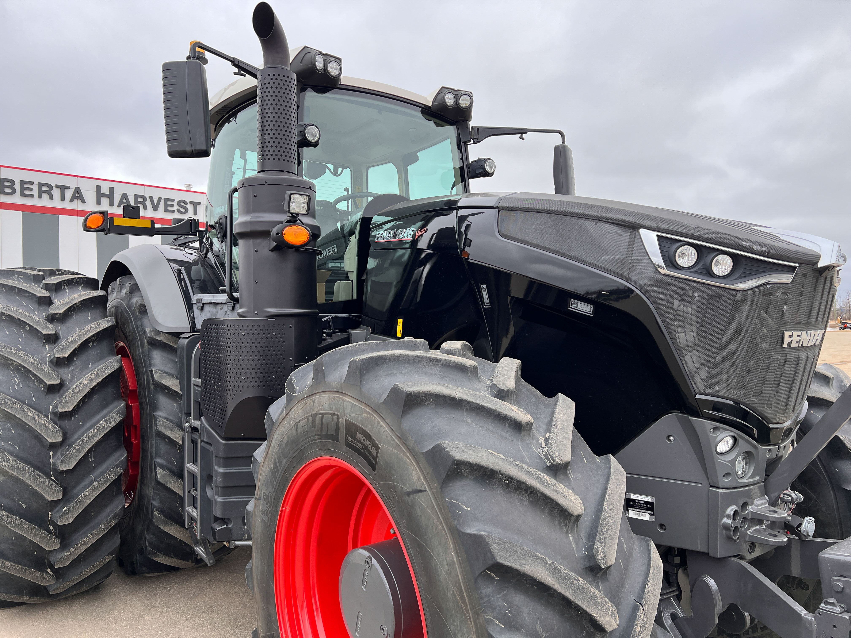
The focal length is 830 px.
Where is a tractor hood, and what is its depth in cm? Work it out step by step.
Location: (648, 219)
Opposite edges: (385, 209), (842, 253)
Size in the image = sqrt((842 - 385)**2 + (253 - 209)**2) = 459 px
Physical size ~ 193.0 cm
Depth = focal length * physical size / size in the image = 830 * 193.0 / 459 = 349.0 cm
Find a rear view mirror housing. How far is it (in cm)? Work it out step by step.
Location: (186, 109)
Opposite edges: (182, 60), (190, 156)
Size in the image = sqrt((190 - 182)**2 + (156 - 60)**2) = 96 px
Physical size ~ 49.7 cm
Depth = focal length * physical size / size in the image = 830 * 49.7 / 96 = 429.7 cm
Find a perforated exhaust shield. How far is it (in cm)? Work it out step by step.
Location: (277, 120)
Opposite edges: (276, 66), (277, 169)
Size in the image = sqrt((277 - 276)**2 + (169 - 66)**2) = 103 px
Physical size ~ 52.4 cm
Depth = focal length * physical size / size in the image = 830 * 52.4 / 103 = 422.3 cm
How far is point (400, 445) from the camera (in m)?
3.010
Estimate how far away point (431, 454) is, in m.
2.878
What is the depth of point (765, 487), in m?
3.506
